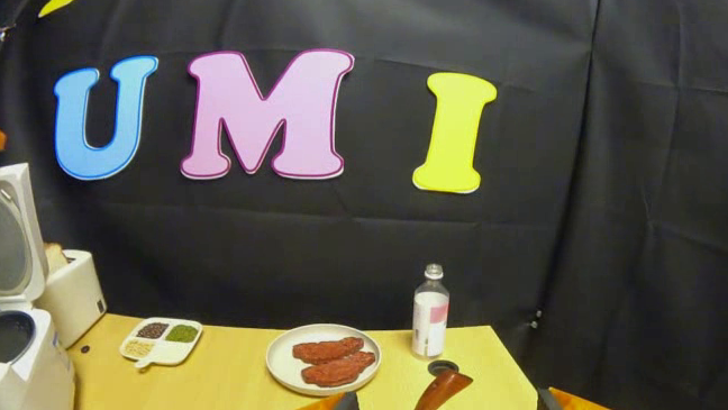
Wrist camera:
Query: What's the distance to the divided dish at (161, 339) from the camera position?
Options: 58.1cm | 116.1cm | 232.1cm
Result: 58.1cm
Query: Does the small bottle at (430, 311) or the point at (264, 295) sit farther from the camera?
Options: the small bottle at (430, 311) | the point at (264, 295)
Result: the point at (264, 295)
Query: Judging from the image, how far is the point at (575, 167) from the point at (682, 65)?
Options: 18.6cm | 45.3cm | 29.1cm
Result: 45.3cm
Query: Tell me how far into the scene the point at (682, 65) sits, measured from the camera.
Options: 18.5cm | 52.1cm | 36.9cm | 26.2cm
Result: 52.1cm
Query: What depth does the camera see the point at (283, 342) at?
Options: 115.5cm | 217.6cm | 61.3cm
Result: 61.3cm
